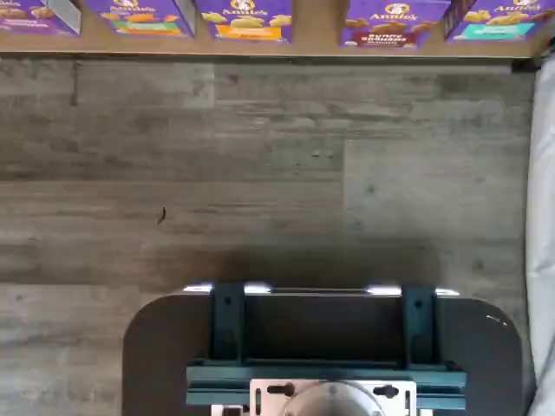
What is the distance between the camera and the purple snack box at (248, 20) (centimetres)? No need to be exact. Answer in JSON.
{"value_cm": 82}

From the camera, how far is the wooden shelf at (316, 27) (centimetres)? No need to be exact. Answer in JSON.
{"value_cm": 93}

